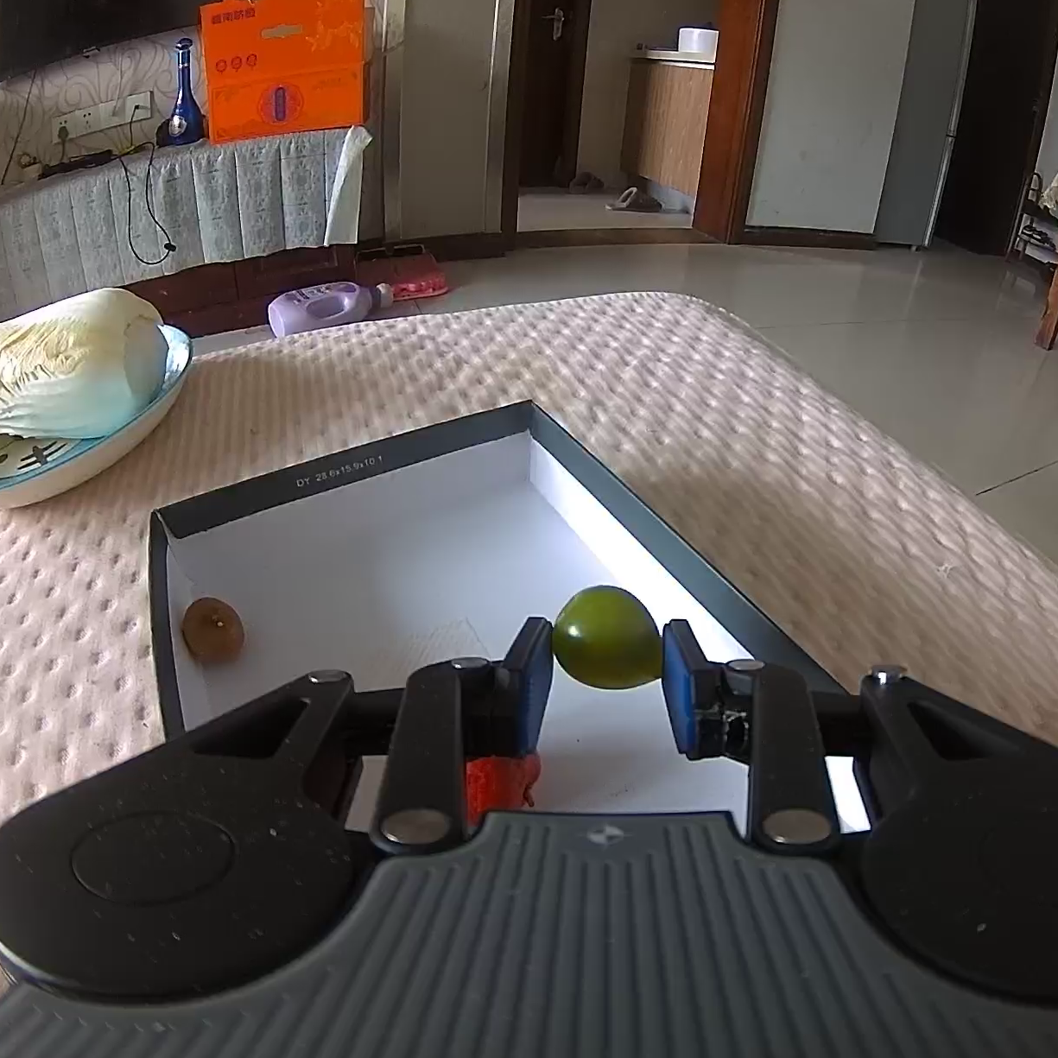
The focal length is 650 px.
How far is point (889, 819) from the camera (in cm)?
5.6
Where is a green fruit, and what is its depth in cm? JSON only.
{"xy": [607, 642], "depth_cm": 13.6}
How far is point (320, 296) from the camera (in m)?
1.455
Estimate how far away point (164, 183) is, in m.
1.159
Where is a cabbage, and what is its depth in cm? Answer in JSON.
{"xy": [74, 369], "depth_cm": 25.4}
